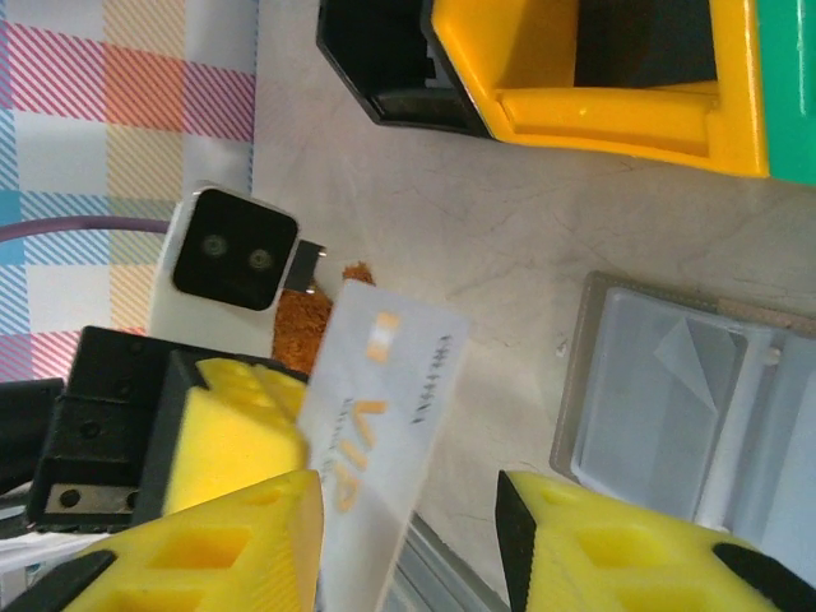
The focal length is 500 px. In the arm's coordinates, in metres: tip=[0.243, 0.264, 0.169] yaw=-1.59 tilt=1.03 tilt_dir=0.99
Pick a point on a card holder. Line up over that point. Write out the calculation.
Card holder: at (689, 383)
Where the gripper would land: (410, 496)
Gap right in the picture ≈ -0.019 m, ignoring height (the point only appears right of the landing spot because of the viewpoint)
Gap up in the picture ≈ 0.006 m
Picture right, in the arm's axes = (cos(yaw), sin(yaw)) = (cos(-1.59), sin(-1.59)) = (-0.019, -1.000)
Picture up, in the arm's axes = (-sin(yaw), cos(yaw)) = (1.000, -0.019)
Move = gap right × picture right + gap up × picture up = -0.019 × (-0.019, -1.000) + 0.006 × (1.000, -0.019) = (0.006, 0.019) m
New position = tip + move = (0.243, 0.264) + (0.006, 0.019) = (0.249, 0.283) m
Distance to move = √(0.006² + 0.019²) = 0.01992 m
Lined up to begin with (within 0.02 m)? 0.01992 < 0.02, so yes
